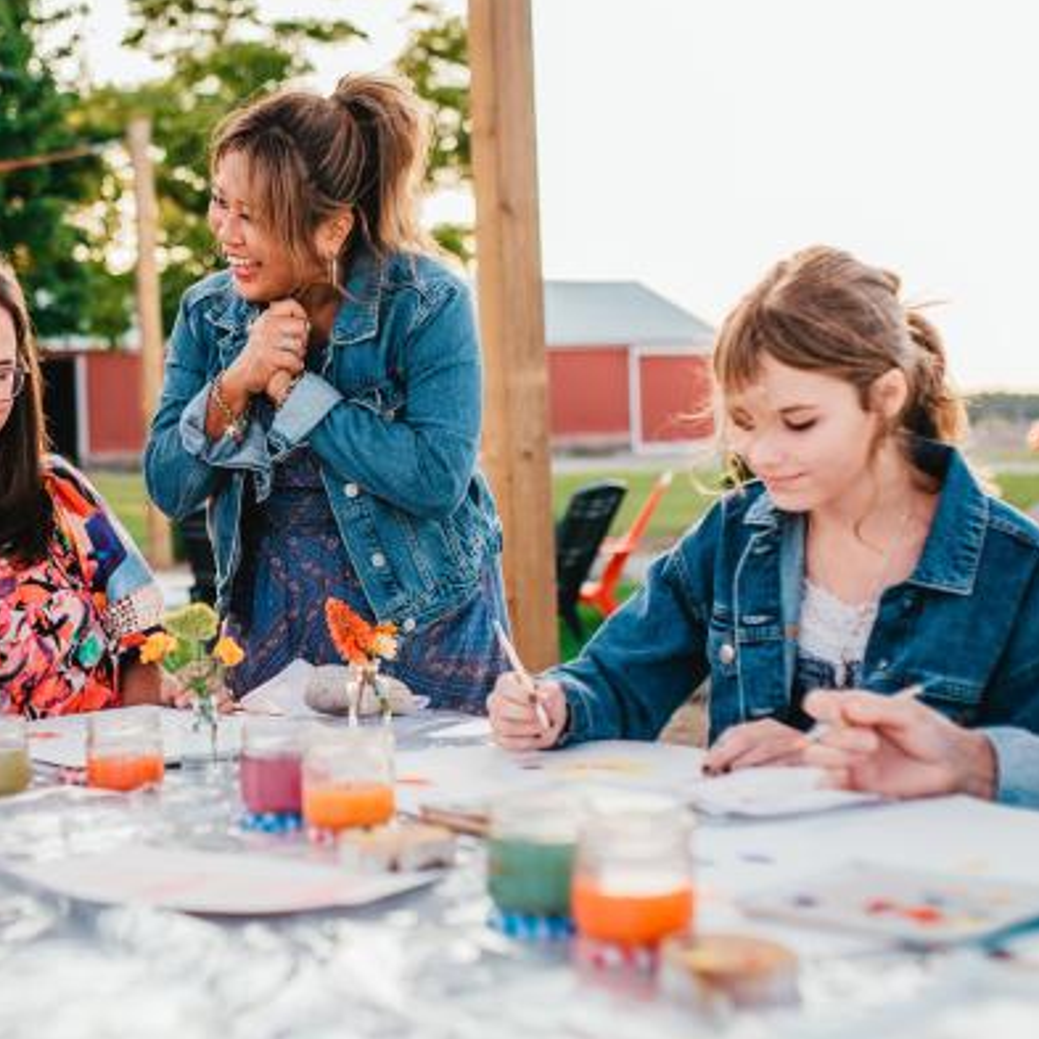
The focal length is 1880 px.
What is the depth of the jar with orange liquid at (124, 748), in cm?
203.9
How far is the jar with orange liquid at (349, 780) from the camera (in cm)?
171.4
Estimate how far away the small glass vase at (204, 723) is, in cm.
225.2
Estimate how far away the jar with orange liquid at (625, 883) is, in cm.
128.5
